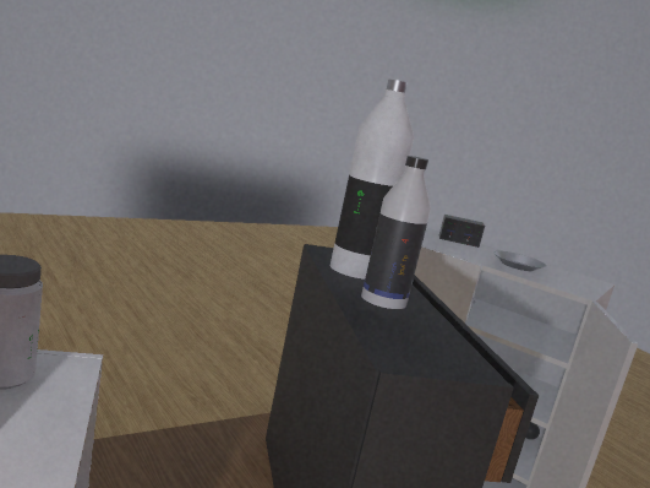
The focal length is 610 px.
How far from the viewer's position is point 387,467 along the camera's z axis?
693mm

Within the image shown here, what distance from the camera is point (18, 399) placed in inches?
22.27

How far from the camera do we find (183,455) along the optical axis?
1.116m

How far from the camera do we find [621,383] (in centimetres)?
140.1

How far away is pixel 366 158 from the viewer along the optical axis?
95.4 centimetres

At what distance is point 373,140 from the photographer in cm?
94.4

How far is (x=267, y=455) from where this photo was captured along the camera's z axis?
117.5cm

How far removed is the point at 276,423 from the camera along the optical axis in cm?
114.7

